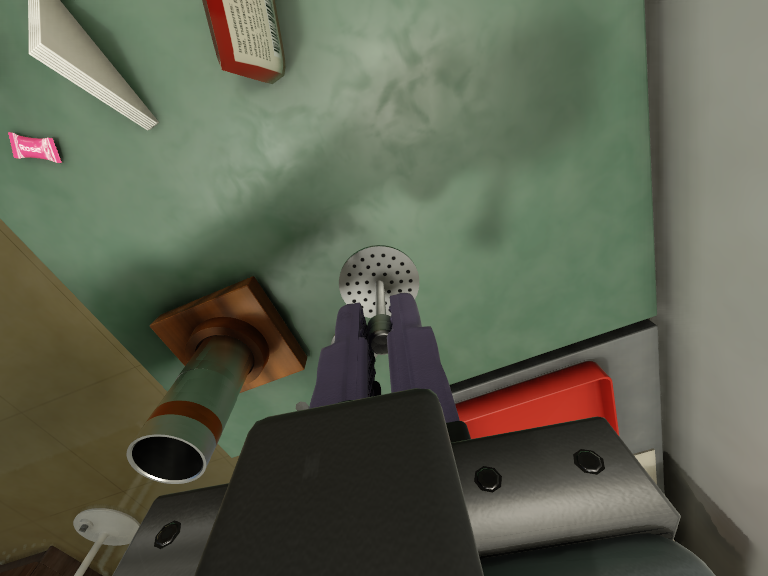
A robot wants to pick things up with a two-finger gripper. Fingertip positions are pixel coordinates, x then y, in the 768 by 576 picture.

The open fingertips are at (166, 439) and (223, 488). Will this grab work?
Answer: No

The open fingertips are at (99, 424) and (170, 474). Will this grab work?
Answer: No

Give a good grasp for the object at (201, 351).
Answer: [[128, 416], [241, 427]]

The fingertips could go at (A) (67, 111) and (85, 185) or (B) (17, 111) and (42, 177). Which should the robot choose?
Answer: B

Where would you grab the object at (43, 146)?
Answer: [[28, 121], [43, 171]]

